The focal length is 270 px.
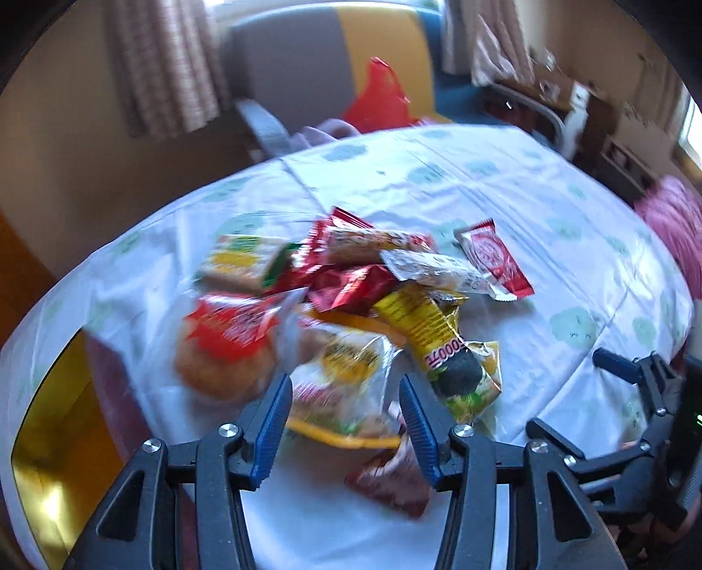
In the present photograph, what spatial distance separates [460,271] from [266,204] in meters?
0.229

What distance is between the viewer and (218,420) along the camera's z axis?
165 mm

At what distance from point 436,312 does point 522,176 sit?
0.333 metres

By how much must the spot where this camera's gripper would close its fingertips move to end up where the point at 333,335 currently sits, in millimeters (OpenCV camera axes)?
(-7, -17, 34)

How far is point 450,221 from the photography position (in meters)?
0.263

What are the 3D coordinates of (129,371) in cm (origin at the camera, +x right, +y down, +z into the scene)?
(-19.8, 6.0, 18.4)

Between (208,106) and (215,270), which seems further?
(208,106)

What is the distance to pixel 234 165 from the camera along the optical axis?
1.082 m

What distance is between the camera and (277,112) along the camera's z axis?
2.432ft

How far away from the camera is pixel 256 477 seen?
0.063m

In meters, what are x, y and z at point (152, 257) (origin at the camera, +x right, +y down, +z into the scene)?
(-0.232, -0.059, 0.262)

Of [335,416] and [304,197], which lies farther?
[304,197]

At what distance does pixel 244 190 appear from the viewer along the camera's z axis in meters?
0.315

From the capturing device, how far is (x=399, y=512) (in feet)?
0.419

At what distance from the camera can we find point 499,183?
0.995 ft

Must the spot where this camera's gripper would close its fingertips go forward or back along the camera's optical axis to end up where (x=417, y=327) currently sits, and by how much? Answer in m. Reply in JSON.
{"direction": "forward", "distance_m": 0.038}

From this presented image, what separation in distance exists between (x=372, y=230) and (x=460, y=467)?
18.7 centimetres

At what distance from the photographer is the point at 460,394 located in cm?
14.7

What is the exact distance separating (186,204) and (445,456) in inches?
15.62

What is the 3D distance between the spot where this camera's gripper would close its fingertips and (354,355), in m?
0.028

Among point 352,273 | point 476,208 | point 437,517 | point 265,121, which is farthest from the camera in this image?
point 265,121

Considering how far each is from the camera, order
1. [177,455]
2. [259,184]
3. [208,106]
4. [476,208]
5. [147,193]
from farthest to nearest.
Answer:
[147,193]
[208,106]
[259,184]
[476,208]
[177,455]

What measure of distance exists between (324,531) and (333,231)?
215mm

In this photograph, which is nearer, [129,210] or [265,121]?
[265,121]

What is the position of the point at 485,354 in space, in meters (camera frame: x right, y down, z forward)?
(0.093, 0.032, 0.159)

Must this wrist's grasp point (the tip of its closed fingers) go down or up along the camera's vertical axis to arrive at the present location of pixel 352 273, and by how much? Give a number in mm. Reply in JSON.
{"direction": "up", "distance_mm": 59}

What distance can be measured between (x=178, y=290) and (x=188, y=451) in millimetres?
211
